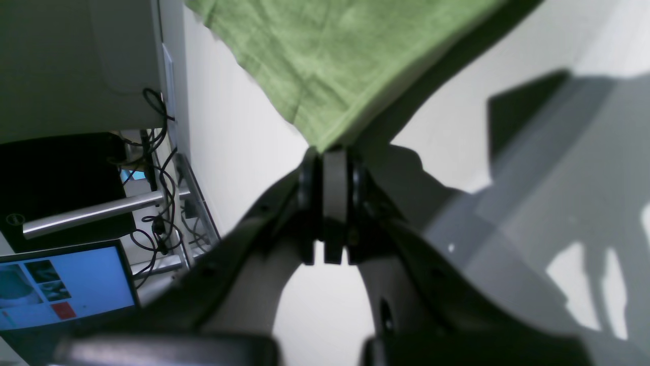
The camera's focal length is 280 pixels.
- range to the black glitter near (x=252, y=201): black glitter not found
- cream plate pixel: not in frame
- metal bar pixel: (x=102, y=211)
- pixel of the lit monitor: (x=61, y=284)
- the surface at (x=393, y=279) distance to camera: 7.3 cm
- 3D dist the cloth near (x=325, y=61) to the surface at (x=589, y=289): 13.8 cm
